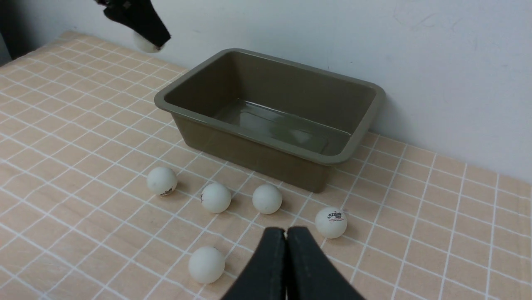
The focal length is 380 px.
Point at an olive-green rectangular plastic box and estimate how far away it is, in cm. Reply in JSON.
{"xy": [277, 115], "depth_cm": 69.5}
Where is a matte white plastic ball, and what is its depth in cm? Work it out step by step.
Location: (208, 259)
Endpoints: (206, 246), (206, 283)
Size in the image = 283 − 246 = 37 px
Real size ≈ 3.9 cm
Depth = focal length × real size / size in the image = 380 × 3.9 / 37 = 40.1 cm
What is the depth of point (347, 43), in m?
0.608
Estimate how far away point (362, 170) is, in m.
0.590
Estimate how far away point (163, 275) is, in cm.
43.3
